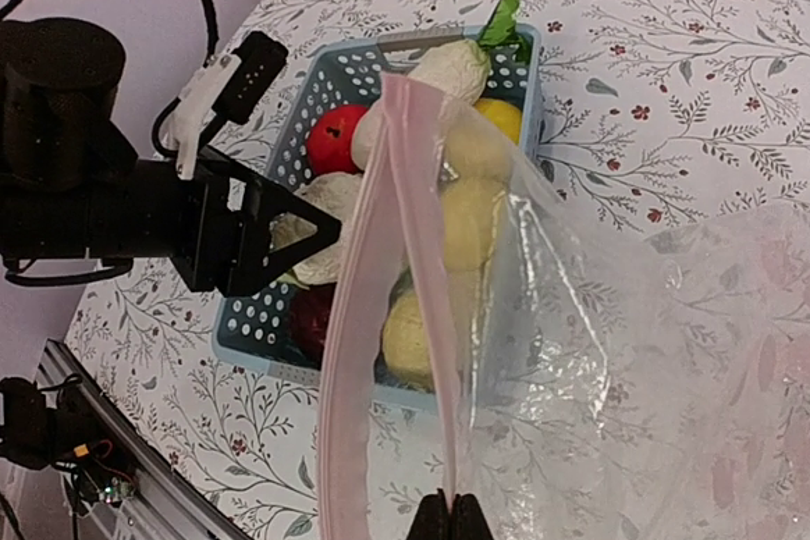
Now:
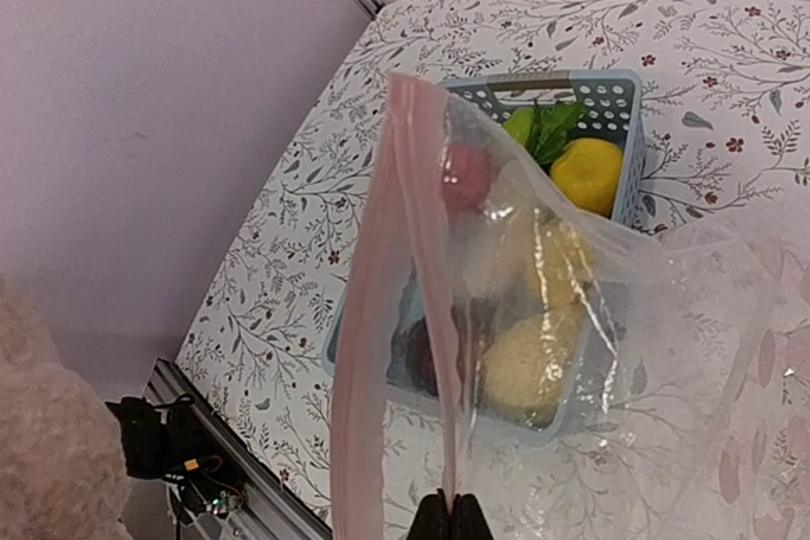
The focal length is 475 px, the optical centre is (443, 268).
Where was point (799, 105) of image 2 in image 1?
[710, 76]
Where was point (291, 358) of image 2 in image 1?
[177, 333]
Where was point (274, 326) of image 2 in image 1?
[160, 300]
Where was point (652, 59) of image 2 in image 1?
[558, 25]
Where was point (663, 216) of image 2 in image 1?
[561, 181]
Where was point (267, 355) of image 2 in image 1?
[154, 331]
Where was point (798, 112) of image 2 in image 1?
[708, 83]
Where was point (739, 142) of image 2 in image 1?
[645, 110]
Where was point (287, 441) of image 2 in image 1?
[175, 422]
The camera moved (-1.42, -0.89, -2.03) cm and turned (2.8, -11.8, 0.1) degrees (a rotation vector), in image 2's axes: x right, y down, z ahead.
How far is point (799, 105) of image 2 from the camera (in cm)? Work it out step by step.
Same point in image 1: (710, 76)
Lens distortion: too large to triangulate
Depth ≈ 33.4 cm
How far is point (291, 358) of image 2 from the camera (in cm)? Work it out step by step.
Same point in image 1: (177, 333)
Lens distortion: too large to triangulate
Depth ≈ 51.4 cm
